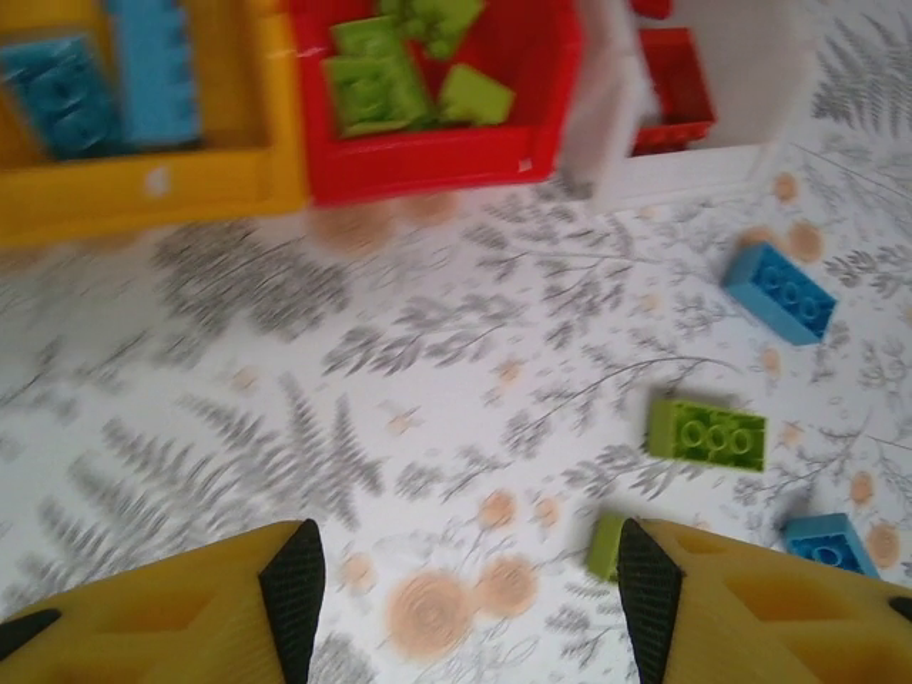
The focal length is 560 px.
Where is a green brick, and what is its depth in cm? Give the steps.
Position in the image: (606, 545)
Edges: (600, 581), (608, 513)
Size in pixels = √((608 − 600)² + (581 − 513)²) = 68 px
Real size ≈ 3.4 cm
Depth = focal length × real size / size in pixels = 560 × 3.4 / 68 = 28.0 cm
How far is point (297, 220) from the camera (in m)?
0.265
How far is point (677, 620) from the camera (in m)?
0.070
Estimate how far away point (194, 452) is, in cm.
23.8
